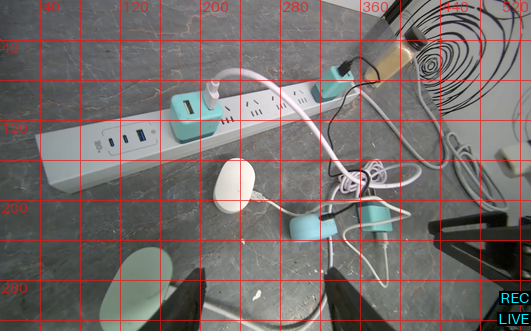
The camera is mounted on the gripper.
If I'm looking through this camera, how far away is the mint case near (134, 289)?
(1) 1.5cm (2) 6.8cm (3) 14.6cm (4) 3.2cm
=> 3
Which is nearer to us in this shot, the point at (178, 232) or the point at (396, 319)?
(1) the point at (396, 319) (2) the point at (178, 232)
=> 2
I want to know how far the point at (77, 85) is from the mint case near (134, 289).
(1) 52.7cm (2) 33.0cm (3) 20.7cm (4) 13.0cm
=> 3
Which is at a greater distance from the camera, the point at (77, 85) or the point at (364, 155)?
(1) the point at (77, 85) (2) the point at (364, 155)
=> 2
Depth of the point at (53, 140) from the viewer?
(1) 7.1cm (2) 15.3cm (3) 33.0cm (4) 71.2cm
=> 2
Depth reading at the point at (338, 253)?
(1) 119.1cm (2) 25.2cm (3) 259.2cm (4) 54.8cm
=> 2
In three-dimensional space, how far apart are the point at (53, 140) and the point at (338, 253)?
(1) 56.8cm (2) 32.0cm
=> 2
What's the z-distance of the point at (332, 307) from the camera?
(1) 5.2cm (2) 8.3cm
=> 2
